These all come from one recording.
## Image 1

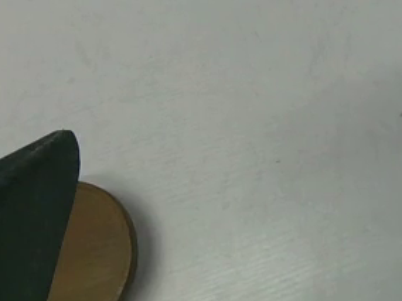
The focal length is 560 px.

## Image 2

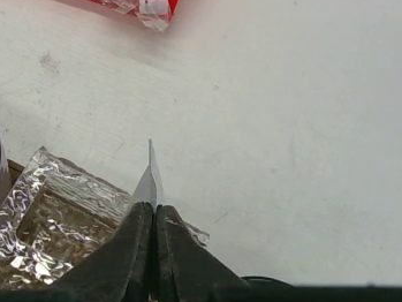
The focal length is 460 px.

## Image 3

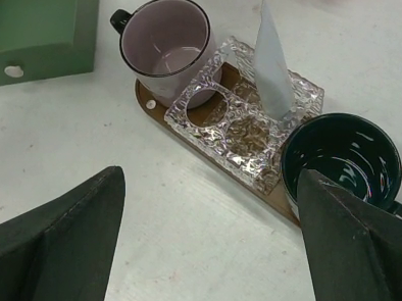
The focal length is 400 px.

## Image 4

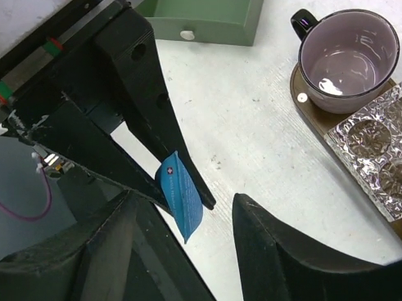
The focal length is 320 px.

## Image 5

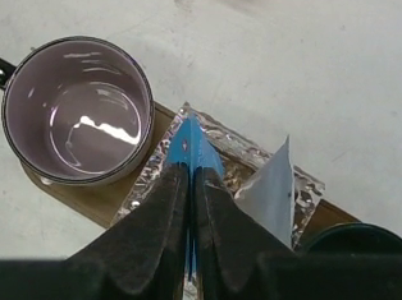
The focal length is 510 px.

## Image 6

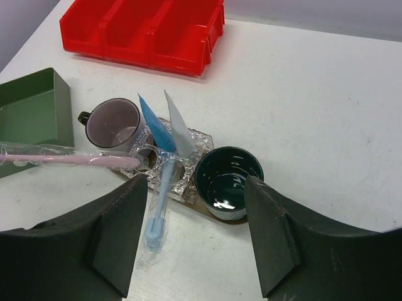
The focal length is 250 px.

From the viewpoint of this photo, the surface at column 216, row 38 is 0.547 m away.
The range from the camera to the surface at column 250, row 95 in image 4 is 0.464 m.
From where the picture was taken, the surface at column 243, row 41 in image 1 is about 0.405 m away.
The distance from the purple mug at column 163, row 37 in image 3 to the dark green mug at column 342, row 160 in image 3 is 0.225 m.
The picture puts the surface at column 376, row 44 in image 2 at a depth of 0.461 m.
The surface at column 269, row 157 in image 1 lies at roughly 0.374 m from the camera.
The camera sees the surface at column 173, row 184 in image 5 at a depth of 0.124 m.
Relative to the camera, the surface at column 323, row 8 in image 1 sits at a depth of 0.393 m.
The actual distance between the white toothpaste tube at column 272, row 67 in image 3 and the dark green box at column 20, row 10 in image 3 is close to 0.458 m.
